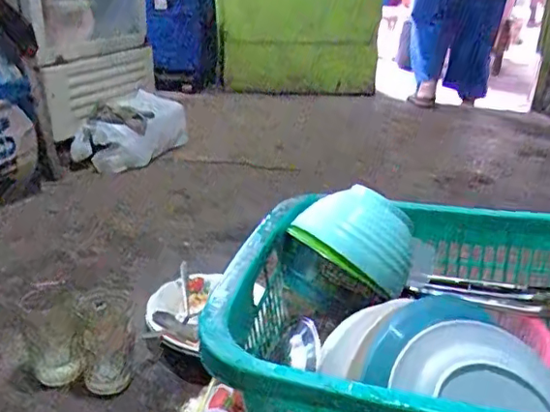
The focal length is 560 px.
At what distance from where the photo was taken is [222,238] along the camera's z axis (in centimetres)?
119.4

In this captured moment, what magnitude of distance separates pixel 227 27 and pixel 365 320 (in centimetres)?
187.2

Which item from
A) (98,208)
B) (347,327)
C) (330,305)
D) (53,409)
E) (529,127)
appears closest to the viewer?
(347,327)

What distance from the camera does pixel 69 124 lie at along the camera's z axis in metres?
1.507

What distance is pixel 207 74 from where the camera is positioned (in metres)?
2.316

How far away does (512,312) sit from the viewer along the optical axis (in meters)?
0.707

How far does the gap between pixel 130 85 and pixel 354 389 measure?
4.875 feet

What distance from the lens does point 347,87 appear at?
1873 millimetres

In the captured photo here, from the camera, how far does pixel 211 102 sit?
2.097 metres

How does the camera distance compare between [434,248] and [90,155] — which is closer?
[434,248]

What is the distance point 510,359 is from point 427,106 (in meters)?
1.620

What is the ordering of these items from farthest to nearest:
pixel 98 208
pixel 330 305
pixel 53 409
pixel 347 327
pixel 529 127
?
pixel 529 127, pixel 98 208, pixel 53 409, pixel 330 305, pixel 347 327

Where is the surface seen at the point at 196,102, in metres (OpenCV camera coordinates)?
(-0.301, -0.396, 2.127)

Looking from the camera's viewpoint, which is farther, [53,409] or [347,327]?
[53,409]

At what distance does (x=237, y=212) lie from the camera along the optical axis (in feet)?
4.256

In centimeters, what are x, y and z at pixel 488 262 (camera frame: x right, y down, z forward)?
(29.6, 7.9, 77.4)

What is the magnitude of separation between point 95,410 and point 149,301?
0.176m

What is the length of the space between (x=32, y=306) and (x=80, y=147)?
80.0 centimetres

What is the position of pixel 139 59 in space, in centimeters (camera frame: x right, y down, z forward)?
(-41.5, -45.0, 171.4)

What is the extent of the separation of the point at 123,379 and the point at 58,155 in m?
0.891

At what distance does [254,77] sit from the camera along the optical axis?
7.027 feet

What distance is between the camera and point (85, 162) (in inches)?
58.72

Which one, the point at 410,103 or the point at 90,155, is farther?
the point at 410,103
